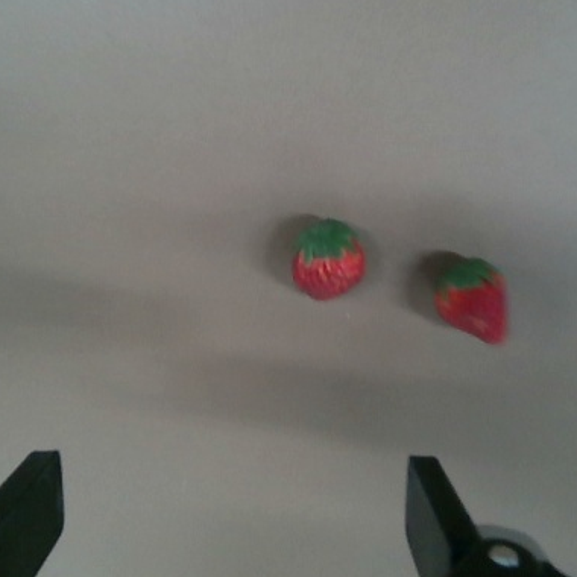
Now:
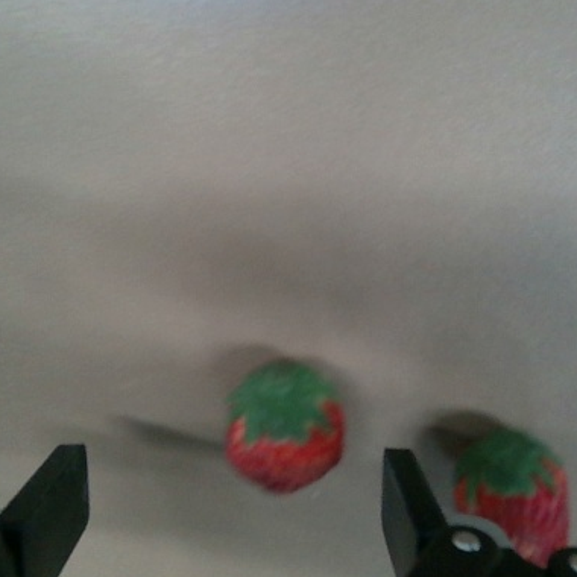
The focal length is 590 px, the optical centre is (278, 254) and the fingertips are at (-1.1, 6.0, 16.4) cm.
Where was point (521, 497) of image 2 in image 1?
[472, 289]
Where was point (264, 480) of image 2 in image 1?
[317, 287]
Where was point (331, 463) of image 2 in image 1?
[357, 278]
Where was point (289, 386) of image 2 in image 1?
[329, 229]
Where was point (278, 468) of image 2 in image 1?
[325, 277]
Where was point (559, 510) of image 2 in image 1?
[497, 297]
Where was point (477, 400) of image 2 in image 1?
[446, 241]
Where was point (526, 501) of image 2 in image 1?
[475, 291]
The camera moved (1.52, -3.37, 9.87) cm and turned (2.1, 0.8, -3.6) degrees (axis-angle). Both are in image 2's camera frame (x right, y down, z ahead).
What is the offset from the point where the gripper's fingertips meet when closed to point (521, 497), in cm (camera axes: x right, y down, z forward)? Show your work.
Same point in image 1: (472, 289)
Lens distortion: small
Without the rotation = (472, 289) rotated by (-2.1, -0.8, 3.6) degrees = (460, 322)
Disparity in y = 322 - 497 = -175 px
Pixels from centre = 322 - 254 = 68 px
Depth = (focal length × move down - pixels from centre × move ahead) / disparity = (590 × (-3.37) - 68 × 9.87) / (-175) = (-1988.3 - 671.16) / (-175) = -2659.46 / (-175) = 15.2 cm
Right of the camera = (x - centre x) × depth / focal length = (521 - 278) × 15.2 / 590 = 6.3 cm
Down from the camera = (y - centre y) × depth / focal length = (497 - 254) × 15.2 / 590 = 6.3 cm
Offset = (right, down, depth) - fingertips = (6.3, 6.3, 15.2) - (-1.1, 6.0, 16.4) = (7.4, 0.3, -1.2) cm
If I closed now, would that point be between the fingertips? no
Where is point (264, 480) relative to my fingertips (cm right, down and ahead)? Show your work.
Same point in image 1: (317, 287)
Lens distortion: small
Without the rotation = (317, 287) rotated by (-2.1, -0.8, 3.6) degrees = (306, 311)
Disparity in y = 311 - 480 = -169 px
Pixels from centre = 311 - 254 = 57 px
Depth = (focal length × move down - pixels from centre × move ahead) / disparity = (590 × (-3.37) - 57 × 9.87) / (-169) = (-1988.3 - 562.59) / (-169) = -2550.89 / (-169) = 15.1 cm
Right of the camera = (x - centre x) × depth / focal length = (264 - 278) × 15.1 / 590 = -0.4 cm
Down from the camera = (y - centre y) × depth / focal length = (480 - 254) × 15.1 / 590 = 5.8 cm
Offset = (right, down, depth) - fingertips = (-0.4, 5.8, 15.1) - (-1.1, 6.0, 16.4) = (0.7, -0.2, -1.3) cm
If I closed now, would that point be between the fingertips? yes
